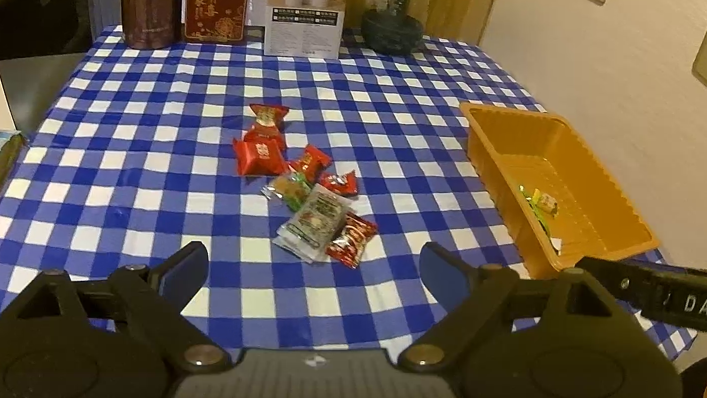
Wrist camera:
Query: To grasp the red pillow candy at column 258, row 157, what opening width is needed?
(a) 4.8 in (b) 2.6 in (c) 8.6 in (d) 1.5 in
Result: (d)
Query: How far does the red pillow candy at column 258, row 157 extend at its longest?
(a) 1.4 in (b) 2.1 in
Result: (b)
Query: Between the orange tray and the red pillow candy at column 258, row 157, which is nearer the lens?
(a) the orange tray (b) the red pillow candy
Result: (b)
